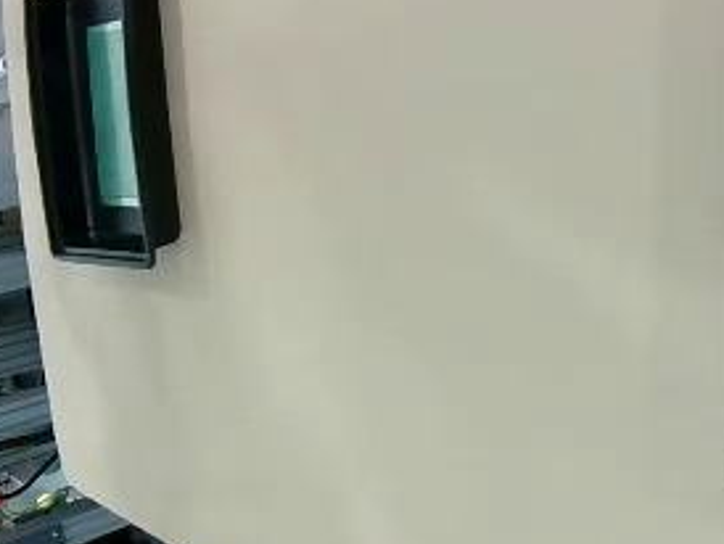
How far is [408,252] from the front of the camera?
0.42 m

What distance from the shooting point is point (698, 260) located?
0.32 metres

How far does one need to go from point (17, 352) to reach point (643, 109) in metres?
2.08

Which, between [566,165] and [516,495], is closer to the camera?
[566,165]

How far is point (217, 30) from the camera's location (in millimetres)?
502

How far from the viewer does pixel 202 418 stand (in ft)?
1.92

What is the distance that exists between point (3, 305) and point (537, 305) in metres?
2.08

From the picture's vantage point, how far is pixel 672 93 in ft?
1.04

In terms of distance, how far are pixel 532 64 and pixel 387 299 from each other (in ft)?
0.45

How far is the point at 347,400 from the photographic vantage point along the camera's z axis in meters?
0.47

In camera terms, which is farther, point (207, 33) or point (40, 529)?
point (40, 529)

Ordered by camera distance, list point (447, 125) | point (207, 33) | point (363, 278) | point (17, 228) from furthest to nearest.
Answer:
point (17, 228) → point (207, 33) → point (363, 278) → point (447, 125)

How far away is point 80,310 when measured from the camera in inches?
27.06

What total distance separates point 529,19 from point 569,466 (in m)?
0.18

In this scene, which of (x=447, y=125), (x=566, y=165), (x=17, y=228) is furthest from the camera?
(x=17, y=228)

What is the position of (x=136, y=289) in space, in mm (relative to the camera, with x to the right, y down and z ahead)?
(-150, 10, 616)

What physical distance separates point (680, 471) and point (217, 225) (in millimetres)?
299

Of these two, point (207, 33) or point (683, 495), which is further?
point (207, 33)

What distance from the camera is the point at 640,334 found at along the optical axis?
343 millimetres

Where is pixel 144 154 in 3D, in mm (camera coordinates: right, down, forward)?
(-124, -69, 529)

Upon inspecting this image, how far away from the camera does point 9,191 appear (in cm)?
176.1

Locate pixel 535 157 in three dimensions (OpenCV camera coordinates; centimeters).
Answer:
(6.7, -4.6, 36.6)

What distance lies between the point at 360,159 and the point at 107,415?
0.35 metres
